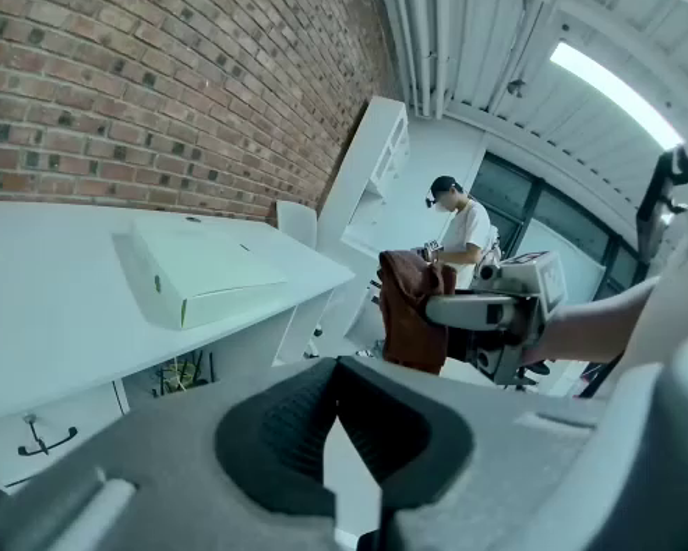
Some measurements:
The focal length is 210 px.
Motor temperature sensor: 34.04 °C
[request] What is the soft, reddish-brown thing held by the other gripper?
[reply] A piece of cloth
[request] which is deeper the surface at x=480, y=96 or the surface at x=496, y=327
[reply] The surface at x=480, y=96.
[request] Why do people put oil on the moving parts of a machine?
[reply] Oil reduces friction, so the parts move smoothly and wear out more slowly.
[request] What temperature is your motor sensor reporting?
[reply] The motor sensor is reporting 34.04 °C.
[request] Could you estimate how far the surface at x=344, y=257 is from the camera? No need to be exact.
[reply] 1.60 metres.
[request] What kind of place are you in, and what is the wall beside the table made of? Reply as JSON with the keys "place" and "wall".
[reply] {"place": "indoor room", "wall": "brick"}
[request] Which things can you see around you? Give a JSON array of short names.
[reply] ["table", "white box", "brown cloth", "hand-held gripper", "person in a cap", "brick wall", "ceiling light", "drawer handle"]
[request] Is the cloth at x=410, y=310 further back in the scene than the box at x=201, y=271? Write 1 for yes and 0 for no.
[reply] 0
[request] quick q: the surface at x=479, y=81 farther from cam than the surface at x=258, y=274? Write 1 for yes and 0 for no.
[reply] 1
